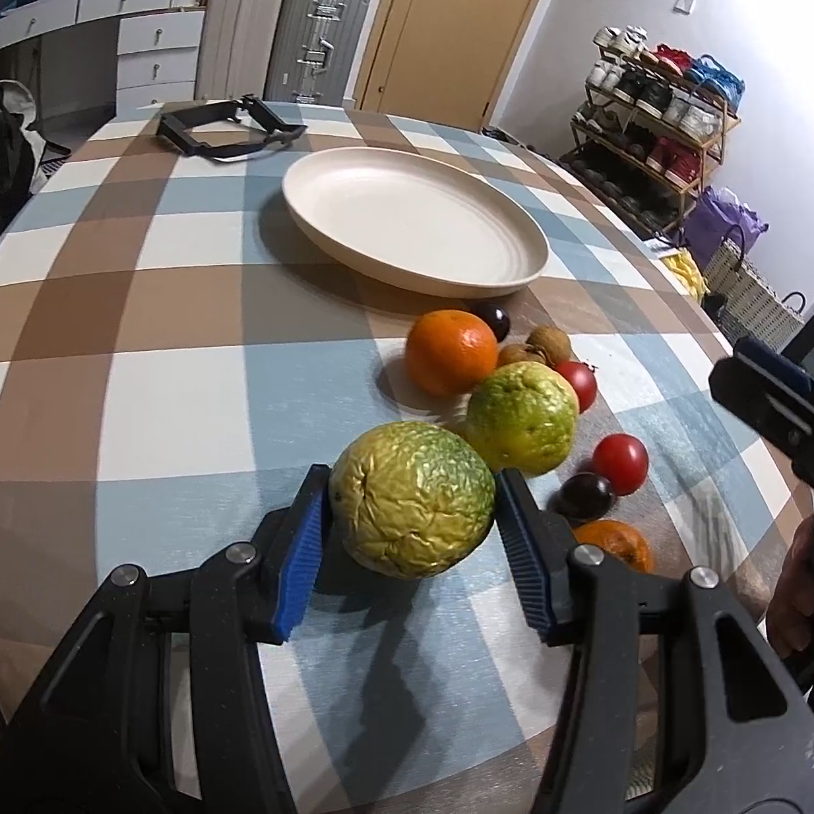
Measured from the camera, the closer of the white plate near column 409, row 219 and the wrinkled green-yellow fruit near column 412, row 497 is the wrinkled green-yellow fruit.
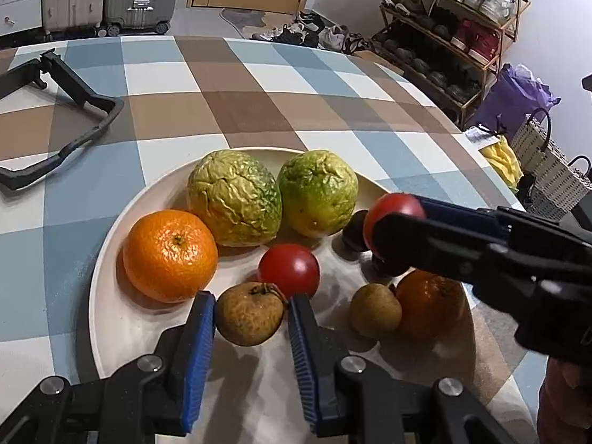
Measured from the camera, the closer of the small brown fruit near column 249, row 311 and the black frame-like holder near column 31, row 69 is the small brown fruit.
